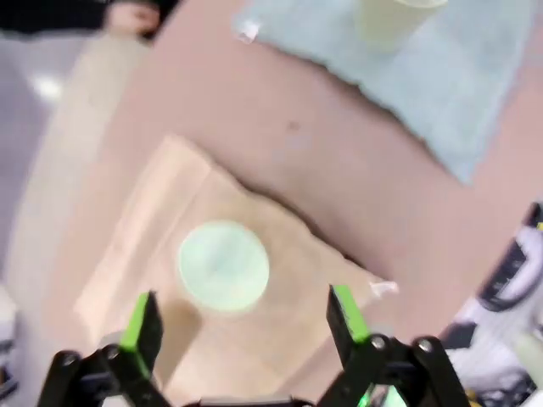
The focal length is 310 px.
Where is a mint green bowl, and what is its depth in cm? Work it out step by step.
Location: (225, 265)
Endpoints: (177, 266), (269, 266)
Size in the image = 269 - 177 = 92 px
Real size ≈ 11.7 cm
Depth = focal length × real size / size in the image = 310 × 11.7 / 92 = 39.4 cm
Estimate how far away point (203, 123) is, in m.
0.39
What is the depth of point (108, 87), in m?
1.29
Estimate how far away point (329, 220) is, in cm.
38.9
